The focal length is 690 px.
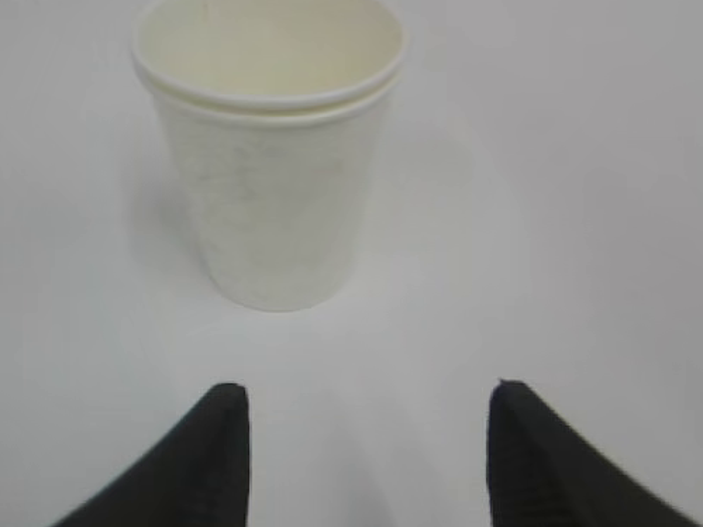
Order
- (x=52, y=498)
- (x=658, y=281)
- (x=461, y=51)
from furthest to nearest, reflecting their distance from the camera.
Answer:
(x=461, y=51)
(x=658, y=281)
(x=52, y=498)

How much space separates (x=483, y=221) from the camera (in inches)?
10.07

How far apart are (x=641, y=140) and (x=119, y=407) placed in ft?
0.76

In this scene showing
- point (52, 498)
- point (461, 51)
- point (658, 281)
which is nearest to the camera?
point (52, 498)

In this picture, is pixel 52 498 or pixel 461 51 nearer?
pixel 52 498

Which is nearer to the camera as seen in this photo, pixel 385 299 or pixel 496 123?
pixel 385 299

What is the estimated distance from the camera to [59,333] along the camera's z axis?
0.710 feet

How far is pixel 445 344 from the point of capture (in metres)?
0.22

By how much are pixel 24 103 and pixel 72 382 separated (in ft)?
0.51

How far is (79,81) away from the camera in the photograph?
12.40 inches

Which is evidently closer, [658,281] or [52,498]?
[52,498]

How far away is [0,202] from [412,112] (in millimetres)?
168

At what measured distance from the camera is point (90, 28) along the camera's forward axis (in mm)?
347

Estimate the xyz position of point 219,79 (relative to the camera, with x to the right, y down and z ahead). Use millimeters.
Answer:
(-40, -56, 210)

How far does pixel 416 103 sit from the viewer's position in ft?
1.01

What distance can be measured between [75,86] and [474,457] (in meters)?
0.24

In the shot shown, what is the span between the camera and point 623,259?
0.798ft

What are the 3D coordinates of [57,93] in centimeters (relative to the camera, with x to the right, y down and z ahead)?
(-13.0, -7.5, 30.7)

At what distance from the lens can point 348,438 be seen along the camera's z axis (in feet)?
0.63

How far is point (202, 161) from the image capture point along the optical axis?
0.18 meters

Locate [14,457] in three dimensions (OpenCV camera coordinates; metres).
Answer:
(-0.089, 0.051, 0.187)

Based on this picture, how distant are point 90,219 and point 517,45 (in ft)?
0.73

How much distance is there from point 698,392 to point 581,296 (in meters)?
0.04
